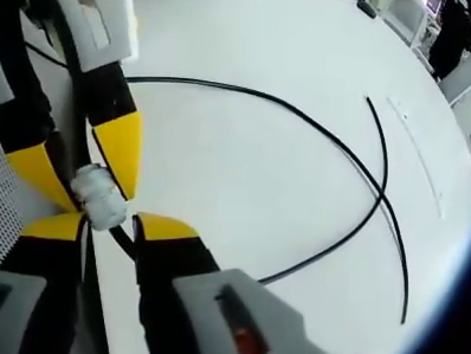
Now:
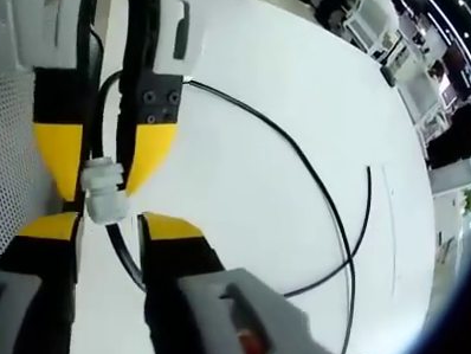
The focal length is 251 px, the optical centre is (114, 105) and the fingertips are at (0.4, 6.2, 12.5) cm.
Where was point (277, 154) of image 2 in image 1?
[272, 119]
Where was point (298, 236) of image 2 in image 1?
[319, 188]
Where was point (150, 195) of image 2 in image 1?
[152, 190]
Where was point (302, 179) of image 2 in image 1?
[305, 134]
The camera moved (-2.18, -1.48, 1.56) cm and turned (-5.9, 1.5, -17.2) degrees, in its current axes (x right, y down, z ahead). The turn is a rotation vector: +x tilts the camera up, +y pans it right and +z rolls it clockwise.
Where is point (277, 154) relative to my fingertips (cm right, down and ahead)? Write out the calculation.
Match in image 1: (272, 119)
Lens distortion: too large to triangulate
Depth by eye ≈ 25.2 cm
Right of the camera ≈ 19.7 cm
Down from the camera ≈ 5.9 cm
From the fingertips = (right, down, depth) - fingertips = (19.7, 5.9, 25.2) - (0.4, 6.2, 12.5) = (19.3, -0.3, 12.7) cm
Between the fingers? no
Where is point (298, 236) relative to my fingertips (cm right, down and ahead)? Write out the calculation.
Match in image 1: (319, 188)
Lens distortion: too large to triangulate
Depth by eye ≈ 19.3 cm
Right of the camera ≈ 20.5 cm
Down from the camera ≈ 14.5 cm
From the fingertips = (right, down, depth) - fingertips = (20.5, 14.5, 19.3) - (0.4, 6.2, 12.5) = (20.1, 8.3, 6.8) cm
Between the fingers? no
